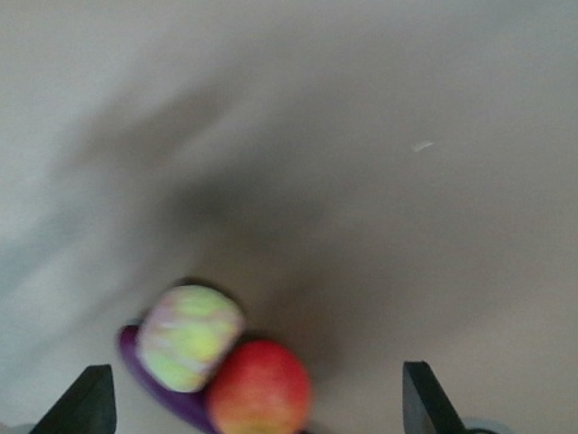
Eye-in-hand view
1. So how far away from us is the point at 544,303 in this picture (mm)? Reply in plain English.
From where the picture was taken, the point at 544,303 is about 362 mm away.
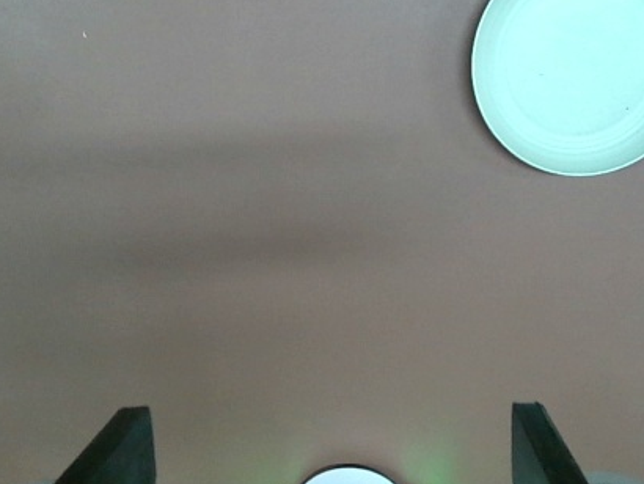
2. So how far away from us is the point at 182,88 in this picture (mm)? Reply in plain English.
From where the picture was taken, the point at 182,88 is about 621 mm away.
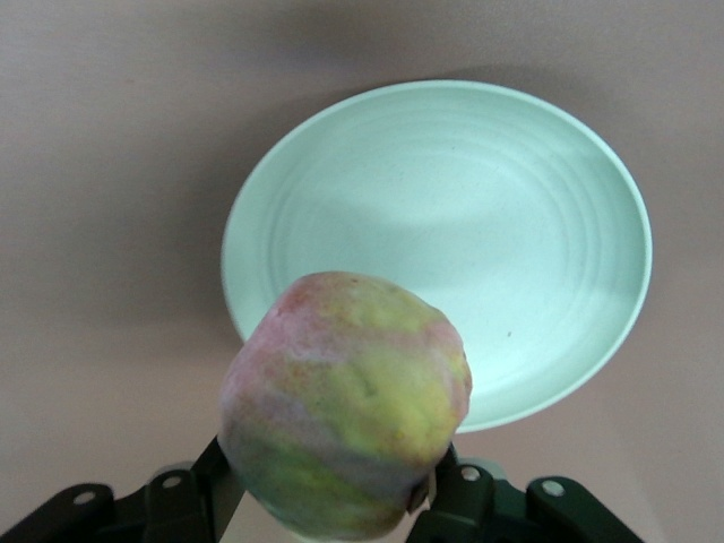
3. So how far away from us is the point at 610,130 in this picture (mm)? Reply in plain English.
From where the picture was taken, the point at 610,130 is about 212 mm away.
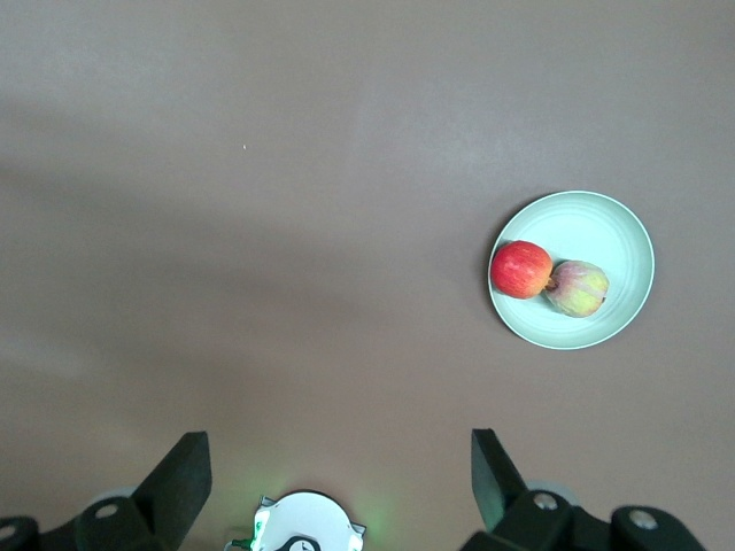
4. So how far away from us is the point at 153,181 in this picture (mm)? Reply in plain English.
From where the picture was taken, the point at 153,181 is about 656 mm away.
